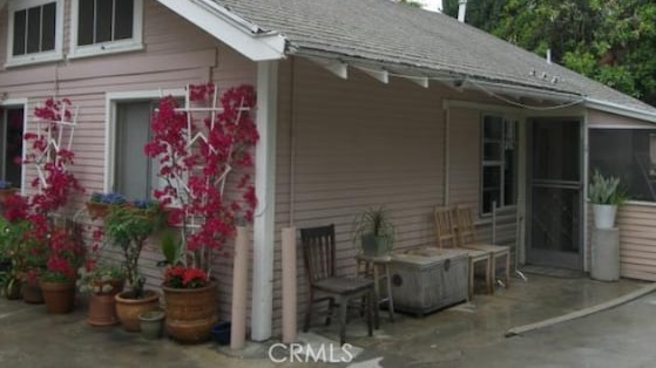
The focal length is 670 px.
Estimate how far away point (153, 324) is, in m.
6.031
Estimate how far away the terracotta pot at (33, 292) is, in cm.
736.7
